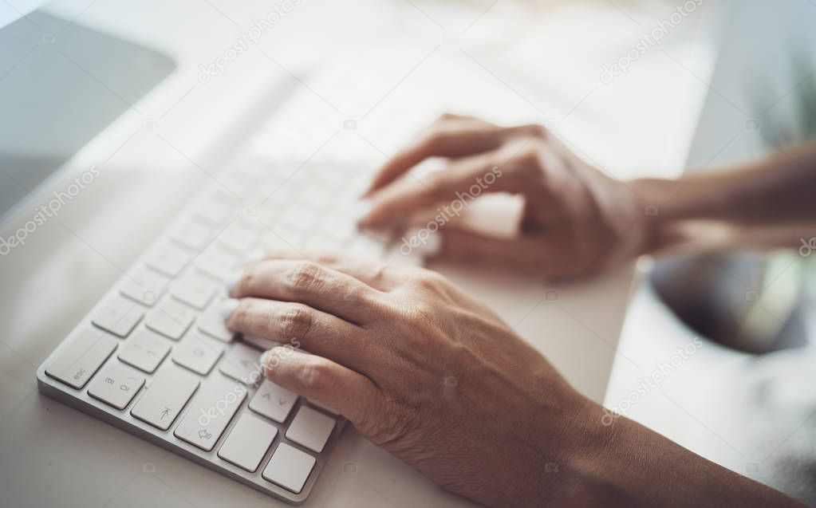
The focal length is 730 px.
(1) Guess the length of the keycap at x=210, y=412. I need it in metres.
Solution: The estimated length of the keycap at x=210, y=412 is 0.026m.
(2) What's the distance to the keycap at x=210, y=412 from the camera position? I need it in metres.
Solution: From the viewpoint of this photo, the keycap at x=210, y=412 is 0.251m away.
